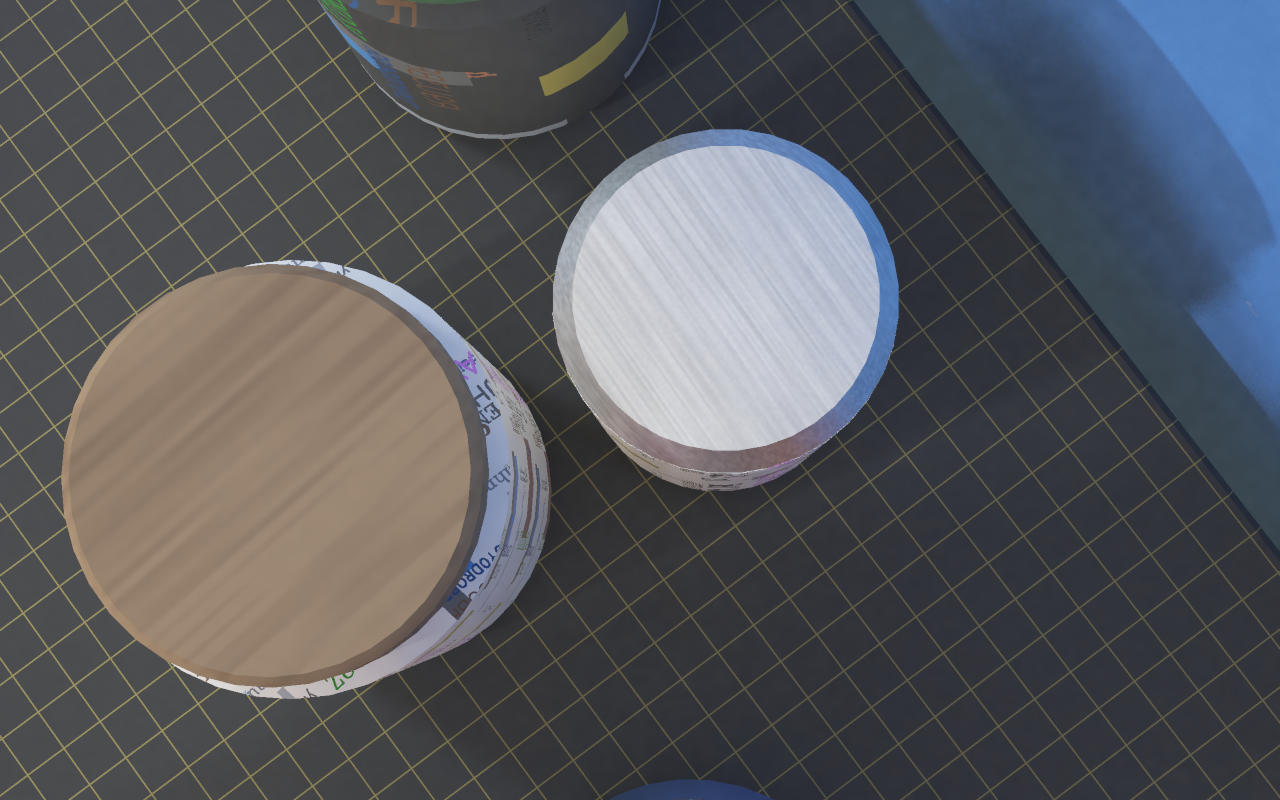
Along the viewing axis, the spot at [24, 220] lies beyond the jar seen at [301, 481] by 14.4 cm.
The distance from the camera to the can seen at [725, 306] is 37.5 cm.
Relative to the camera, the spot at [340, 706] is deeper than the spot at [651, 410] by 11.9 cm.
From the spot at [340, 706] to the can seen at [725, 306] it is 17.5 cm.
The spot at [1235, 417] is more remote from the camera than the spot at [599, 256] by 15.3 cm.
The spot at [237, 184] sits 50.3 cm from the camera.
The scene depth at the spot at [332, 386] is 36.2 cm.
